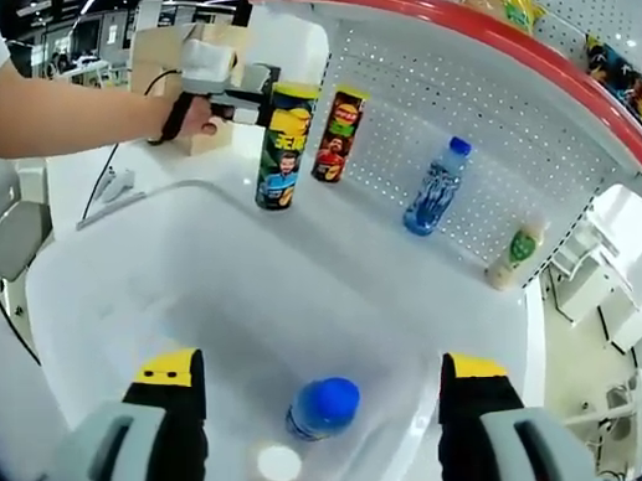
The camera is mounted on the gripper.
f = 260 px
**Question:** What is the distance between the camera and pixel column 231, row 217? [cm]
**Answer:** 33.0 cm

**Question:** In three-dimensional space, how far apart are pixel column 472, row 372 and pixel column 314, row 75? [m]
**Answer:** 3.178 m

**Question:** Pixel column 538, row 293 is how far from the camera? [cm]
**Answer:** 75.0 cm

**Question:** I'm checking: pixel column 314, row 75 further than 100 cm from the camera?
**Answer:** yes

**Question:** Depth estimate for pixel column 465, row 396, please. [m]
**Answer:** 0.067 m

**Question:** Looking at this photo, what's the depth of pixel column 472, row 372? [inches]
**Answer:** 3.1 in

